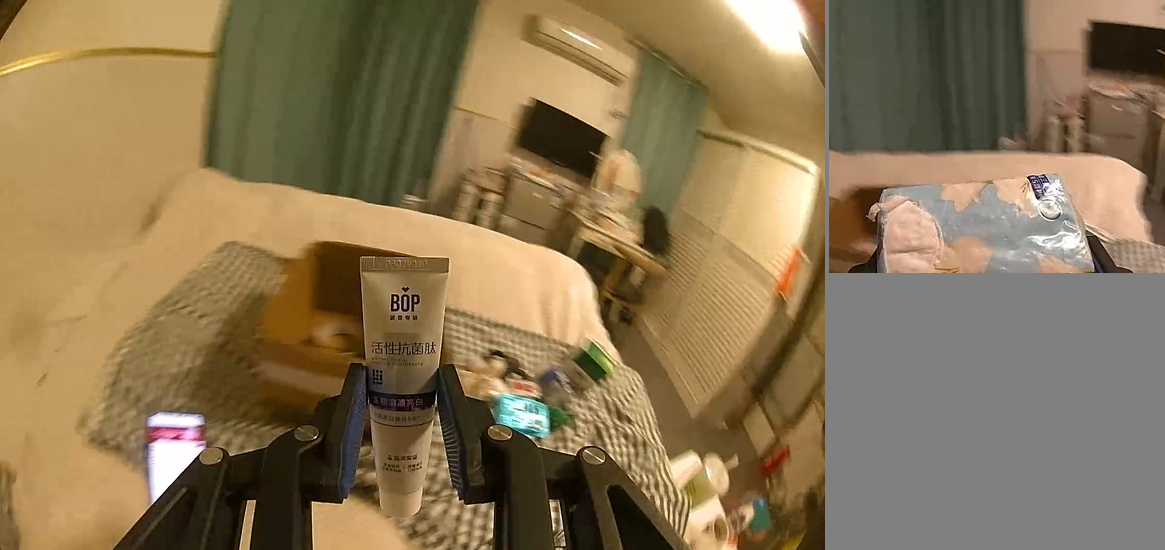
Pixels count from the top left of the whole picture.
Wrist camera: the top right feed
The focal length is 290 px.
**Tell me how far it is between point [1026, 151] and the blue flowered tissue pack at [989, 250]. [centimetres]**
About 269.7 centimetres

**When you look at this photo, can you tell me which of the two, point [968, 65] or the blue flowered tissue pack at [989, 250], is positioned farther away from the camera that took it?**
Point [968, 65]

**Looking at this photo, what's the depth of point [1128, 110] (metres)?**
About 2.145 metres

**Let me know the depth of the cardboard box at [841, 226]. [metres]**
About 0.645 metres

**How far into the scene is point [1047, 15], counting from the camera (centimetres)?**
About 246.2 centimetres

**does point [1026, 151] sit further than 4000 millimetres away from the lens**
No

